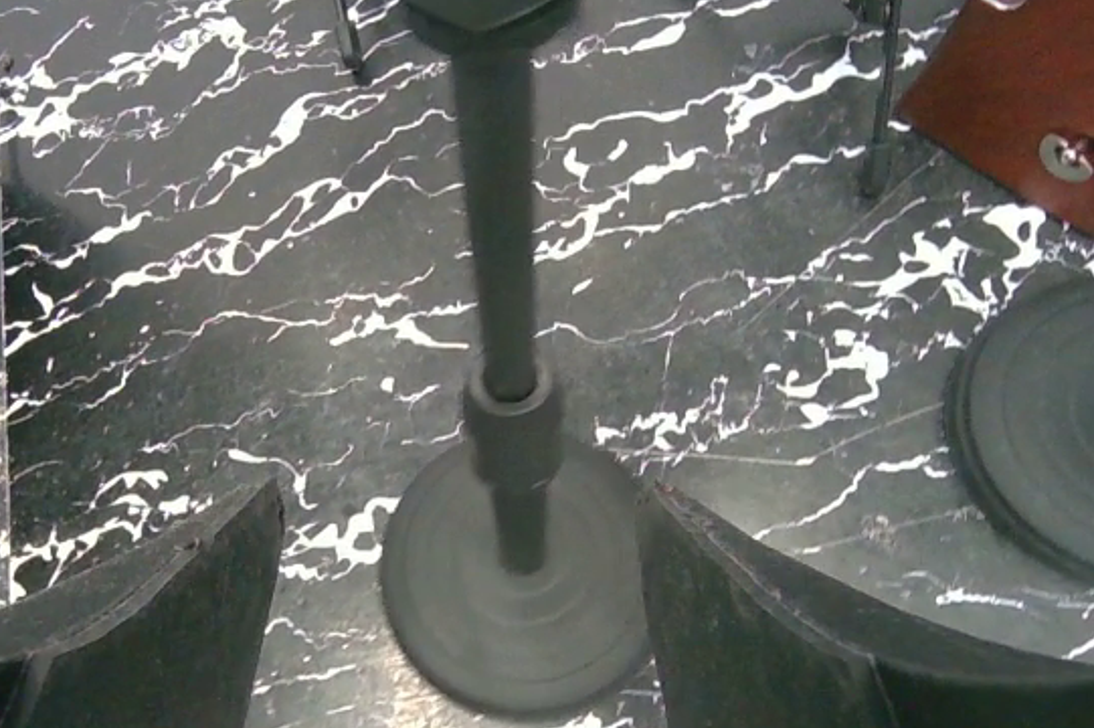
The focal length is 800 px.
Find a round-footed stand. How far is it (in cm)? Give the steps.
Location: (1026, 405)
Edges: (1027, 298), (1027, 547)
Apparent size = 547 - 298 = 249 px
Real size ~ 9.2 cm
Depth = focal length * real size / apparent size = 800 * 9.2 / 249 = 29.6 cm
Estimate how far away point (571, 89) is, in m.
0.380
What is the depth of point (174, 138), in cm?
42.7
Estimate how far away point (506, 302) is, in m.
0.144
